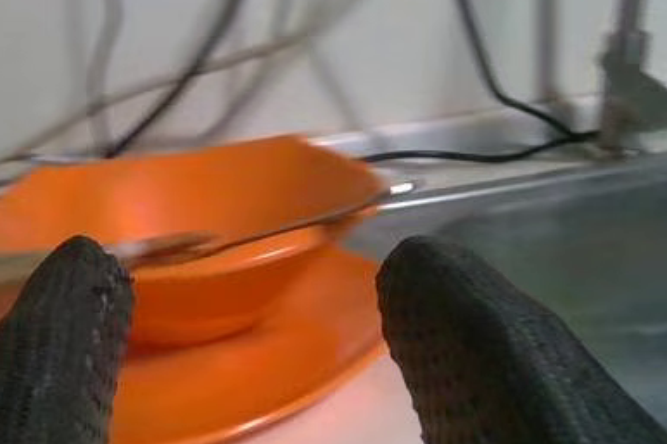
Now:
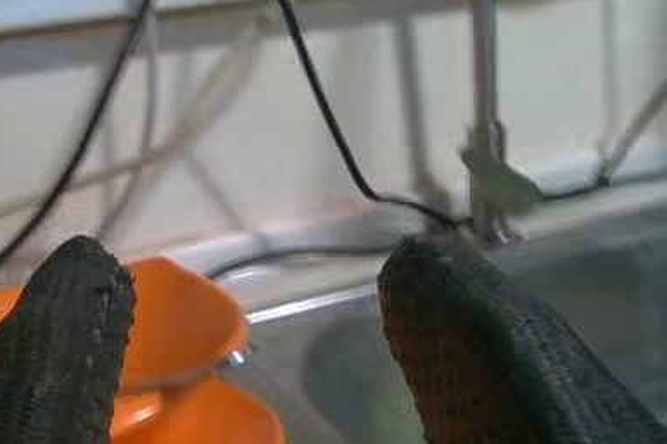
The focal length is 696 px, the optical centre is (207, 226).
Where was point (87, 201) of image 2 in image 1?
[217, 84]
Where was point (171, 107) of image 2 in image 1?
[302, 0]
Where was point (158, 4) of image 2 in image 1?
out of view
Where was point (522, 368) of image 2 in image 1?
on the gripper
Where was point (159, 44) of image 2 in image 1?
out of view
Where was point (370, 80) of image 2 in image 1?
out of view
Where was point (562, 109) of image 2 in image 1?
out of view
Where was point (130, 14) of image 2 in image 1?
out of view
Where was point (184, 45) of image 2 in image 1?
out of view
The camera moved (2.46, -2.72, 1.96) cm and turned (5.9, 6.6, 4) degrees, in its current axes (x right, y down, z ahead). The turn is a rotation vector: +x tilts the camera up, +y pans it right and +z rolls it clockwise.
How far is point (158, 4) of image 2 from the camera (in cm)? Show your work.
In image 1: out of view, so can't triangulate
Estimated depth ≈ 44.7 cm
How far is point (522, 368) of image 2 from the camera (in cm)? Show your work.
In image 1: it moves with the camera, so can't triangulate
Estimated depth ≈ 6.8 cm
